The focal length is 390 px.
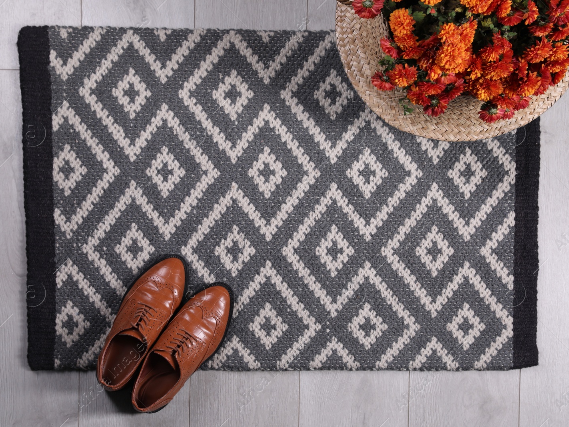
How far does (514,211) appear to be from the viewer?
952 mm

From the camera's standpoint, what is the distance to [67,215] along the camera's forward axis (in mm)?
905

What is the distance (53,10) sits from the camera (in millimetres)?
904

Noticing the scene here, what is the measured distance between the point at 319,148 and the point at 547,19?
0.48 meters

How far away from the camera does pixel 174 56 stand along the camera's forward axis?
91 centimetres

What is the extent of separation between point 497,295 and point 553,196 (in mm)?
276

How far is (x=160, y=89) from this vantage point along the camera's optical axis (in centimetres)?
91

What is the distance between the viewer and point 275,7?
3.04 feet

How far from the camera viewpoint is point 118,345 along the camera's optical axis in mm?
881

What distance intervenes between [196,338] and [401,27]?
2.39ft

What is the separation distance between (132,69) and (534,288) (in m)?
1.09

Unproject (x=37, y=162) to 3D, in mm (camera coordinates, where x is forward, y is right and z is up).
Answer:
(890, -576, 118)

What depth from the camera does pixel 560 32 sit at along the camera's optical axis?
54 cm

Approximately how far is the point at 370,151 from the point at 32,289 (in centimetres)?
86

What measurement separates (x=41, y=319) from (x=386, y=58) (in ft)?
3.03

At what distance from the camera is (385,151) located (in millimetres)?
935

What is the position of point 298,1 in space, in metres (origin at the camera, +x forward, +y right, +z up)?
(0.93, 0.03, 0.51)

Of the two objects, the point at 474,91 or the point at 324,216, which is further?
the point at 324,216

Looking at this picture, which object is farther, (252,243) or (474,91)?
(252,243)

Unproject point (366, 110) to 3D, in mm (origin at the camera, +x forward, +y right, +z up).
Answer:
(930, 193, 245)

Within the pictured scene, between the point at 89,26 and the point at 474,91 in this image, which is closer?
the point at 474,91
